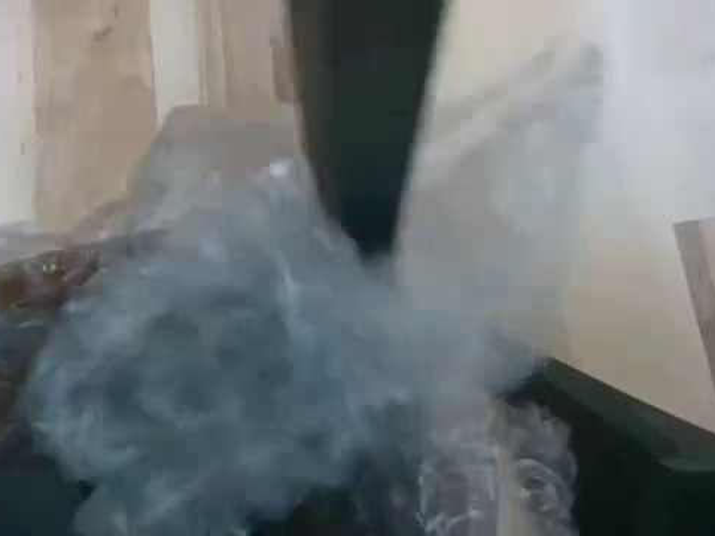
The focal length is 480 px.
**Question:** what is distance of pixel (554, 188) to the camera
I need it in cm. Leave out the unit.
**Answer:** 17.0

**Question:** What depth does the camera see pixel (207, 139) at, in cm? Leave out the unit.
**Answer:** 16.9

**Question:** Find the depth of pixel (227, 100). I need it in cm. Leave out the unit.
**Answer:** 17.3

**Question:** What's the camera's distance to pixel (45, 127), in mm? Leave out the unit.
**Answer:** 169

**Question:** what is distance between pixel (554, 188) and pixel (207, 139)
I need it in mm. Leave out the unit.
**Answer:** 123

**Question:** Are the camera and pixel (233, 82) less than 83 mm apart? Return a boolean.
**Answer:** False

